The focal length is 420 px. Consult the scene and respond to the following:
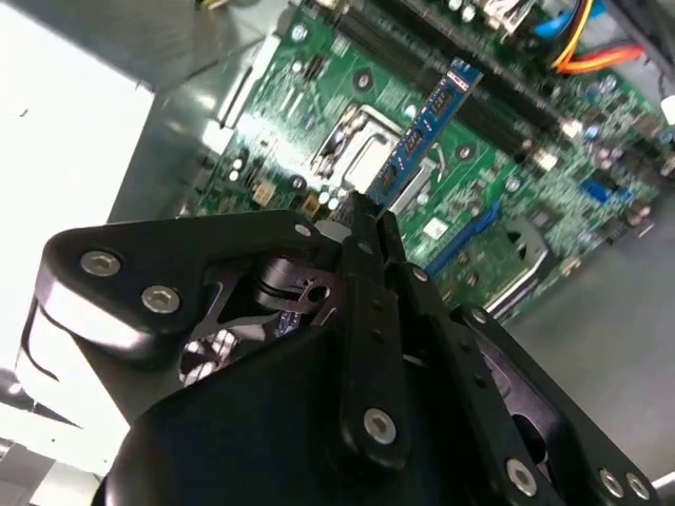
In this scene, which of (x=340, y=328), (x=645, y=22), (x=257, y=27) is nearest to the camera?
(x=340, y=328)

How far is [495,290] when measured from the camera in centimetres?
22.6

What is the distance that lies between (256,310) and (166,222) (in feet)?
0.11

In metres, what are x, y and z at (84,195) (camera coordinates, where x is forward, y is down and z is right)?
(0.125, -0.016, -0.076)

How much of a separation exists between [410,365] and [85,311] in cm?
6.6

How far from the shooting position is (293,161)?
0.875 feet

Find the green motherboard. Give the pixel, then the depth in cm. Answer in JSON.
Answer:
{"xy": [480, 174], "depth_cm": 26.4}

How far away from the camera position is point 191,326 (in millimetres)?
73

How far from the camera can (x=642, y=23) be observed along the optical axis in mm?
173

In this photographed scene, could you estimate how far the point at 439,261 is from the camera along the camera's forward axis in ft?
0.95

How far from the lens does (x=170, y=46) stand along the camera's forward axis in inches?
5.58

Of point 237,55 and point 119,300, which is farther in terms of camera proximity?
point 237,55

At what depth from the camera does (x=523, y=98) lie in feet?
0.74

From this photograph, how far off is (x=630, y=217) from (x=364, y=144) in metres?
0.18

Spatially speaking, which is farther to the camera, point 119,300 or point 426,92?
point 426,92

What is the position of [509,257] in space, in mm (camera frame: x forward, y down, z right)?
(230, 4, 96)

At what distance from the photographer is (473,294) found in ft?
0.79

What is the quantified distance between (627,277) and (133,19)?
291 millimetres
